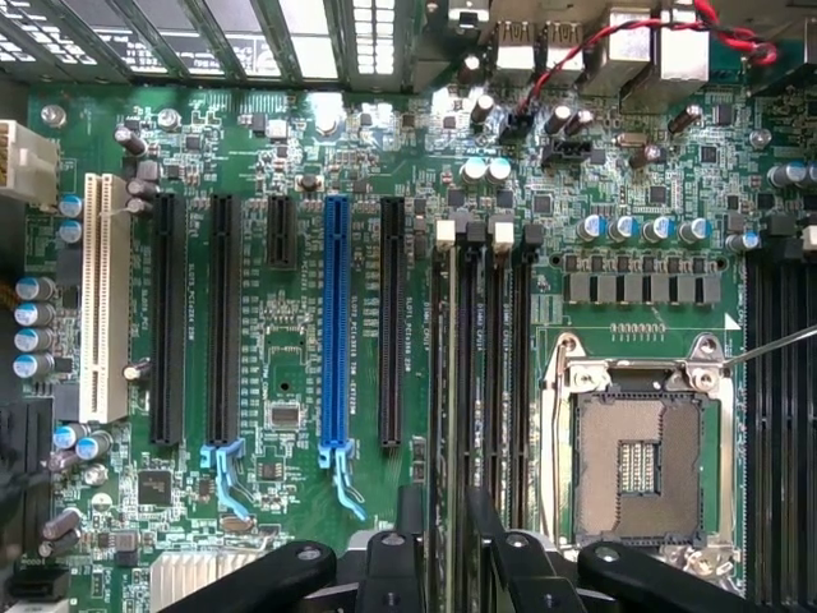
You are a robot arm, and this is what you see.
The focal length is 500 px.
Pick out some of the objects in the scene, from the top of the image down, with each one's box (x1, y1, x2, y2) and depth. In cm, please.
green motherboard: [29, 86, 807, 613]; 19.6 cm
white expansion slot: [79, 174, 131, 424]; 17.2 cm
black expansion slot: [149, 193, 188, 446]; 18.3 cm
black expansion slot: [207, 195, 241, 446]; 18.5 cm
black expansion slot: [267, 195, 299, 271]; 18.2 cm
blue expansion slot: [318, 195, 365, 521]; 17.9 cm
black expansion slot: [378, 197, 406, 450]; 18.8 cm
black expansion slot: [453, 221, 486, 603]; 17.8 cm
black expansion slot: [508, 223, 544, 529]; 18.1 cm
black expansion slot: [744, 236, 817, 610]; 19.5 cm
black memory slot: [483, 250, 507, 510]; 19.1 cm
silver heat sink: [149, 552, 262, 613]; 18.1 cm

